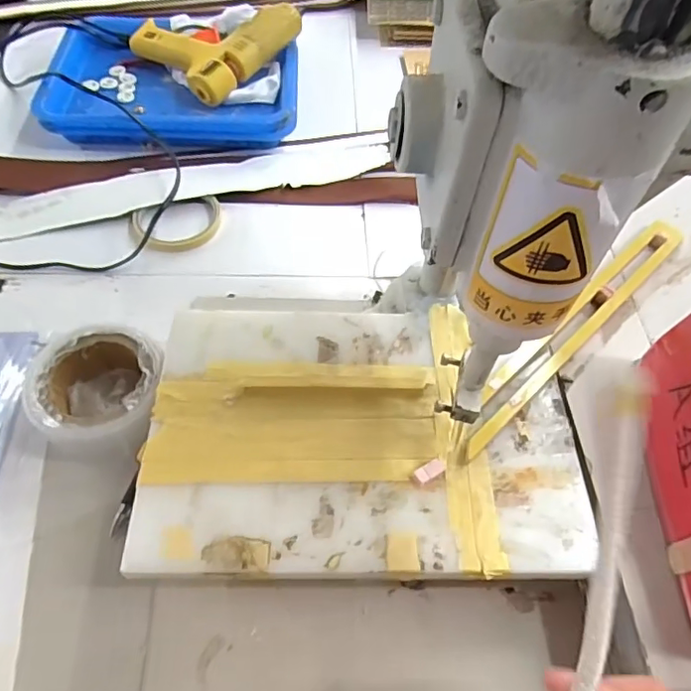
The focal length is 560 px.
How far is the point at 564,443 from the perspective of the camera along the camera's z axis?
39.4 centimetres

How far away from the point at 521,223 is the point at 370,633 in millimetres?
289

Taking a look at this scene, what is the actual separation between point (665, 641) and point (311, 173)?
517 millimetres

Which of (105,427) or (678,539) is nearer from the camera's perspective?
(678,539)

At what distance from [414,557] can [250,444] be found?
5.13 inches

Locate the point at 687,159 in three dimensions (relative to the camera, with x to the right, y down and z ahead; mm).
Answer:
(154, -84, 250)

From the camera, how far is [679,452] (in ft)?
1.15

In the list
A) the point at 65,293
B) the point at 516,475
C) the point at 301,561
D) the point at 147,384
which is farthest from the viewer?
the point at 65,293

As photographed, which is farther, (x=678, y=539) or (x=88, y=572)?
(x=88, y=572)

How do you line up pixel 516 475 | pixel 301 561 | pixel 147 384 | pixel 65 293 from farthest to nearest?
pixel 65 293, pixel 147 384, pixel 516 475, pixel 301 561

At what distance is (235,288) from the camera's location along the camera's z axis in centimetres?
53.4

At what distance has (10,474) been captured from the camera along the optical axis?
0.42m

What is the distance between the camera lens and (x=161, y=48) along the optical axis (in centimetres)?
66.4

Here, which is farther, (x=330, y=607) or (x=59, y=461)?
(x=59, y=461)

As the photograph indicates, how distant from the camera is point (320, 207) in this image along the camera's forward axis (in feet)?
1.97

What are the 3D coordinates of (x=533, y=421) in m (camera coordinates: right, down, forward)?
(0.136, 0.055, 0.402)

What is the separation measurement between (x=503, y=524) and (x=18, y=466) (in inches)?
14.09

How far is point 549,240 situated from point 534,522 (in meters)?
0.21

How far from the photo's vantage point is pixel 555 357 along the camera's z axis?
42.9 cm

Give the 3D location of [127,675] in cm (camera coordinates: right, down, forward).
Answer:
(-13.9, 21.0, 35.4)

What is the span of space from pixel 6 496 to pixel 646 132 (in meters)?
0.46

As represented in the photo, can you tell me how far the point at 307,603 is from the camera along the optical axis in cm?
38.2

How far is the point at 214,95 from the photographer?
0.63 metres
